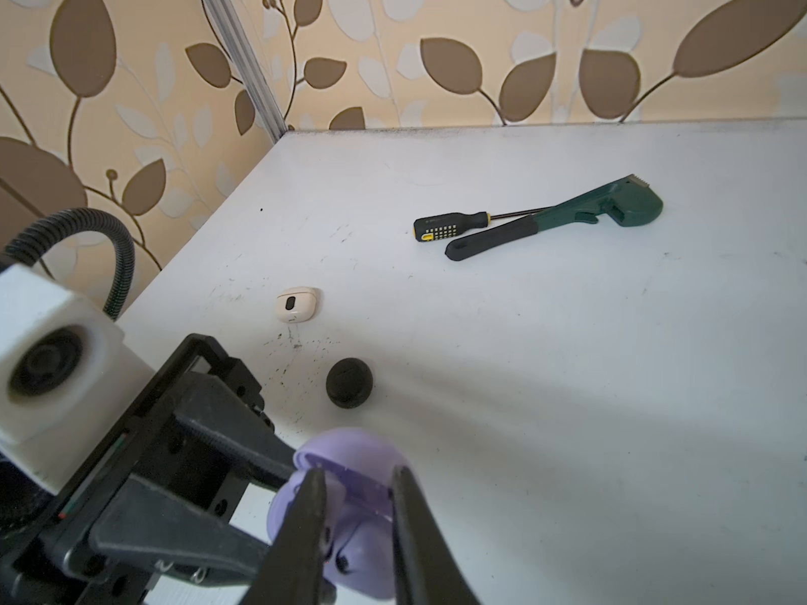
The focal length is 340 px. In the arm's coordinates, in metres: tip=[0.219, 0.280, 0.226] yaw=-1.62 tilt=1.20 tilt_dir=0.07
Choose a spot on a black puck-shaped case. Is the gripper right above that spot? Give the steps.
Black puck-shaped case: pixel (350, 382)
Spot straight below the gripper: (372, 502)
Error right in the picture ≈ -0.063 m
Error up in the picture ≈ 0.138 m
Picture right, in the arm's axes = (cos(yaw), sin(yaw)) = (cos(-1.62), sin(-1.62)) = (-0.049, -0.999)
Picture up, in the arm's axes = (-sin(yaw), cos(yaw)) = (0.999, -0.049)
Move = error right × picture right + error up × picture up = -0.063 × (-0.049, -0.999) + 0.138 × (0.999, -0.049) = (0.141, 0.056) m
New position = tip + move = (0.219, 0.280) + (0.141, 0.056) = (0.360, 0.336) m
Length of the move = √(0.141² + 0.056²) = 0.152 m
Lined up (within 0.02 m)? 0.152 ≥ 0.02, so no
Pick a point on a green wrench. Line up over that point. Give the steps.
Green wrench: pixel (595, 209)
Spot straight below the gripper: (372, 502)
Error right in the picture ≈ 0.223 m
Error up in the picture ≈ 0.289 m
Picture right, in the arm's axes = (cos(yaw), sin(yaw)) = (cos(-1.62), sin(-1.62)) = (-0.049, -0.999)
Picture up, in the arm's axes = (-sin(yaw), cos(yaw)) = (0.999, -0.049)
Move = error right × picture right + error up × picture up = 0.223 × (-0.049, -0.999) + 0.289 × (0.999, -0.049) = (0.278, -0.237) m
New position = tip + move = (0.219, 0.280) + (0.278, -0.237) = (0.497, 0.043) m
Length of the move = √(0.278² + (-0.237)²) = 0.365 m
Lined up already (within 0.02 m)? 0.365 ≥ 0.02, so no
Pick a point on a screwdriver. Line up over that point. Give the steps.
Screwdriver: pixel (451, 227)
Spot straight below the gripper: (372, 502)
Error right in the picture ≈ 0.069 m
Error up in the picture ≈ 0.311 m
Picture right, in the arm's axes = (cos(yaw), sin(yaw)) = (cos(-1.62), sin(-1.62)) = (-0.049, -0.999)
Picture up, in the arm's axes = (-sin(yaw), cos(yaw)) = (0.999, -0.049)
Move = error right × picture right + error up × picture up = 0.069 × (-0.049, -0.999) + 0.311 × (0.999, -0.049) = (0.307, -0.084) m
New position = tip + move = (0.219, 0.280) + (0.307, -0.084) = (0.526, 0.196) m
Length of the move = √(0.307² + (-0.084)²) = 0.318 m
Lined up already (within 0.02 m)? 0.318 ≥ 0.02, so no
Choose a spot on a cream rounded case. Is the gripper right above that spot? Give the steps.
Cream rounded case: pixel (297, 305)
Spot straight below the gripper: (372, 502)
Error right in the picture ≈ -0.130 m
Error up in the picture ≈ 0.242 m
Picture right, in the arm's axes = (cos(yaw), sin(yaw)) = (cos(-1.62), sin(-1.62)) = (-0.049, -0.999)
Picture up, in the arm's axes = (-sin(yaw), cos(yaw)) = (0.999, -0.049)
Move = error right × picture right + error up × picture up = -0.130 × (-0.049, -0.999) + 0.242 × (0.999, -0.049) = (0.248, 0.118) m
New position = tip + move = (0.219, 0.280) + (0.248, 0.118) = (0.467, 0.398) m
Length of the move = √(0.248² + 0.118²) = 0.275 m
Lined up (within 0.02 m)? 0.275 ≥ 0.02, so no
